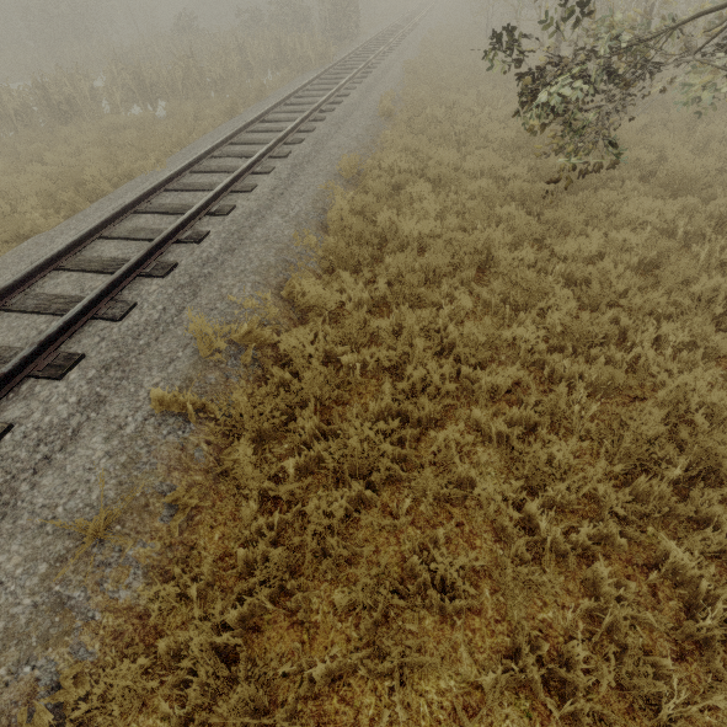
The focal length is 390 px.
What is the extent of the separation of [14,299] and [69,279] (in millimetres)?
728

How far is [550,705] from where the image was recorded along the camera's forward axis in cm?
264

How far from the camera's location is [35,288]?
19.7ft

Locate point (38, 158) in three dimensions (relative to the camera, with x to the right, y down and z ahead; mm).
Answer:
(-10600, -6733, 12828)

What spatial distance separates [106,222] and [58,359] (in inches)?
144

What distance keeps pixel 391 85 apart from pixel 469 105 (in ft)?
16.2

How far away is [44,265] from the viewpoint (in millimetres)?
6180

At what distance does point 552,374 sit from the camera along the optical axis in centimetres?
491

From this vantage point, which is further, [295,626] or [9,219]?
[9,219]

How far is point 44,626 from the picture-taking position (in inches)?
119

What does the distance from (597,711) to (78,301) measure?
7.00 m

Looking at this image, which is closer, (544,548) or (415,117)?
(544,548)

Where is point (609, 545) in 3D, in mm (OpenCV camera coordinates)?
(2181, 1605, 3501)

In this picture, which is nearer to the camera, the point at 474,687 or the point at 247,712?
the point at 247,712

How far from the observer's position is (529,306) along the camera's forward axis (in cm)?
562

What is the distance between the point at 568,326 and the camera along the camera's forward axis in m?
5.00

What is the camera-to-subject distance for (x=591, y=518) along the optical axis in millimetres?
3675

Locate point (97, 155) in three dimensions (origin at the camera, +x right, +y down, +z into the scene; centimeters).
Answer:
(-744, -584, 1098)

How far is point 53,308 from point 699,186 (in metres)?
11.1

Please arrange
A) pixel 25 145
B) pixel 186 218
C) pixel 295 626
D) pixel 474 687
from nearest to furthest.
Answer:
pixel 474 687
pixel 295 626
pixel 186 218
pixel 25 145

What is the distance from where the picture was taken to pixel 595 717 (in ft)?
8.32

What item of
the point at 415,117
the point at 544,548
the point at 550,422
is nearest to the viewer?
the point at 544,548

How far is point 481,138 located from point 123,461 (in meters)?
11.1
